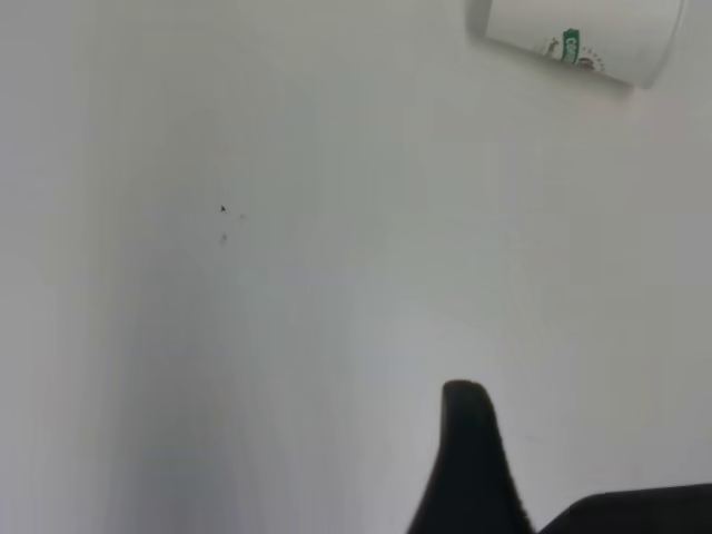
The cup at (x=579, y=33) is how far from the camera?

47.4 centimeters

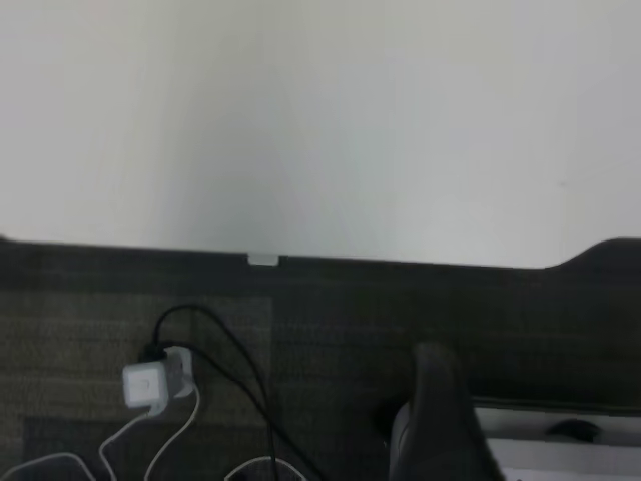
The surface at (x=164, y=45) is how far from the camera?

45.0 centimeters

